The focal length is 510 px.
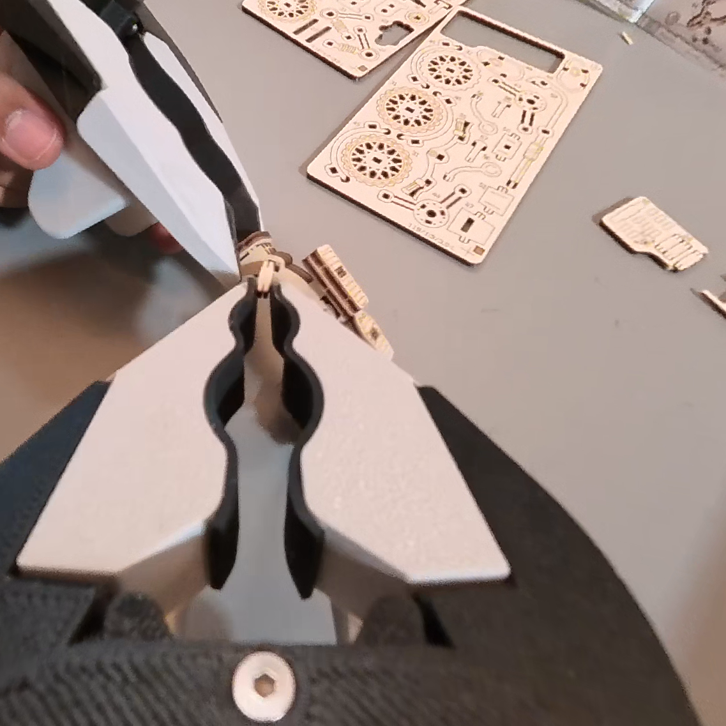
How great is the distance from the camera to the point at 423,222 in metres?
0.24

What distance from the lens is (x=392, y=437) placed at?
87 millimetres

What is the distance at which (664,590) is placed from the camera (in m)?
0.20

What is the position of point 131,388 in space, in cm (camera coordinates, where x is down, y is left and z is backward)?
(0.4, 4.2, -8.7)

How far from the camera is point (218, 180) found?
0.17 m

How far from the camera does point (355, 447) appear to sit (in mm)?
84

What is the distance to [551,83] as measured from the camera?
11.53 inches

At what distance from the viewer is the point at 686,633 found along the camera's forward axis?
0.626 feet

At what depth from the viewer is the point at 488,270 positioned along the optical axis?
0.24 metres

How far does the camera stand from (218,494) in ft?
0.24

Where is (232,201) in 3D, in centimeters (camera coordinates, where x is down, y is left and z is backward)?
(-5.6, 4.6, -16.8)
